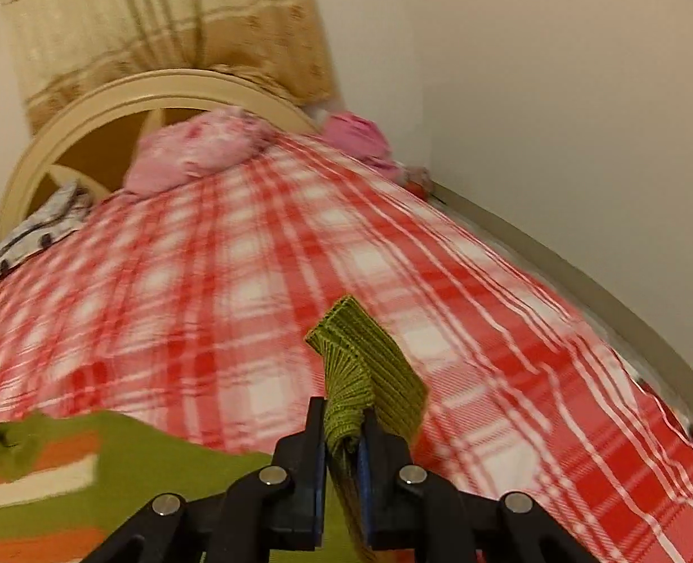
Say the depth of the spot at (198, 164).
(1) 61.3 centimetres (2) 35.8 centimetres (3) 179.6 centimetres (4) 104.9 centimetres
(4) 104.9 centimetres
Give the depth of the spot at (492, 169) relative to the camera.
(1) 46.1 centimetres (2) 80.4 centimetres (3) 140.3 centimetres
(3) 140.3 centimetres
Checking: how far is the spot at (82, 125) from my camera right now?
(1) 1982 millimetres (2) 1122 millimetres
(2) 1122 millimetres
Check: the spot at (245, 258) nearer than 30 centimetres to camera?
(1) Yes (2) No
(2) No
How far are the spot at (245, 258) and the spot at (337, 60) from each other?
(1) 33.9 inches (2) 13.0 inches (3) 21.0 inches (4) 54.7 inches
(4) 54.7 inches
